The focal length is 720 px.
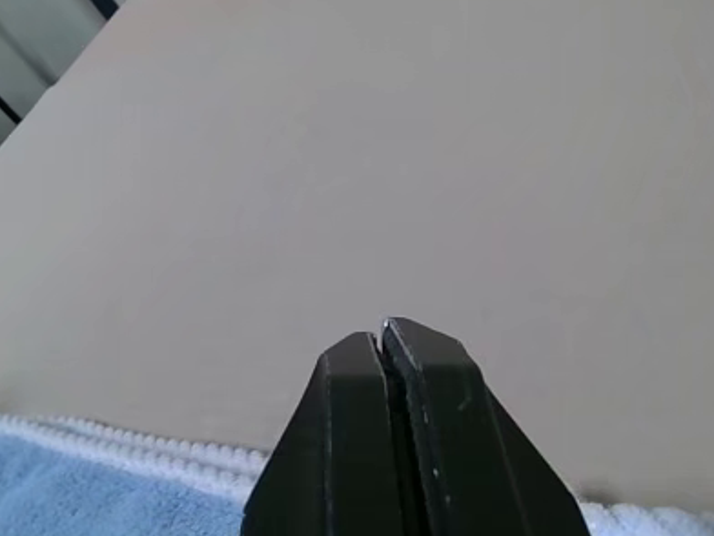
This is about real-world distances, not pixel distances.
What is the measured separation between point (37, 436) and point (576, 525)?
27.7cm

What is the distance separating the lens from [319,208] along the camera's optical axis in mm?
296

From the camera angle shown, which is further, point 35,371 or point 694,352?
point 35,371

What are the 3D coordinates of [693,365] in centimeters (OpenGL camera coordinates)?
(7.5, -2.2, -16.6)

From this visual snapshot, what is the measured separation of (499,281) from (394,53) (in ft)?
0.57

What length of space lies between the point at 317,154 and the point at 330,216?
51 mm

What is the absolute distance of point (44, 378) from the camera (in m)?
0.33

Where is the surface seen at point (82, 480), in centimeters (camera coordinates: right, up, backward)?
(-10.0, -7.7, -25.2)

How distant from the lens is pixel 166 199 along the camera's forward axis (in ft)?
1.27

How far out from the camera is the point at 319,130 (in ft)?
1.12

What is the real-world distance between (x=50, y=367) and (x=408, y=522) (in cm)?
31.2

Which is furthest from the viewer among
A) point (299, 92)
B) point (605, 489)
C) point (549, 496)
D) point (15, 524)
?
point (299, 92)

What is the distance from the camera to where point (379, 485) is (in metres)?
0.06

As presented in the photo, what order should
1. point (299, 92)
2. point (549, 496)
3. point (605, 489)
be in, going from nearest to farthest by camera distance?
point (549, 496) → point (605, 489) → point (299, 92)

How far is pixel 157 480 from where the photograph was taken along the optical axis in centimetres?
23.1

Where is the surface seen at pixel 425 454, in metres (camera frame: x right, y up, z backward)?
(0.006, -0.018, -0.068)

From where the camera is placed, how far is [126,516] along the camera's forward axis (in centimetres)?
22.7

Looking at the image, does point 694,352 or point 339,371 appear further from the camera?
point 694,352

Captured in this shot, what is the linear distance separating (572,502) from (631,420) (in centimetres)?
10.7

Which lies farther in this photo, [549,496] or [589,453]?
[589,453]

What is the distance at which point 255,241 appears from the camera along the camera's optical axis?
1.002 ft

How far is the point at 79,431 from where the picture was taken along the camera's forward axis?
0.28 meters
